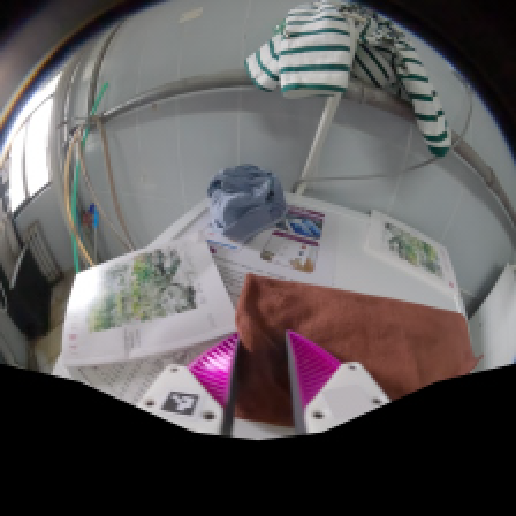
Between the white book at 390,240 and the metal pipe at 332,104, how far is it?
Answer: 270 millimeters
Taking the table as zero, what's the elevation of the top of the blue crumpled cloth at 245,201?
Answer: 58 millimeters
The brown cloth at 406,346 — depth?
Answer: 163 millimeters
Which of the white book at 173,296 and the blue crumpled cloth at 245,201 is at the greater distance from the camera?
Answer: the blue crumpled cloth
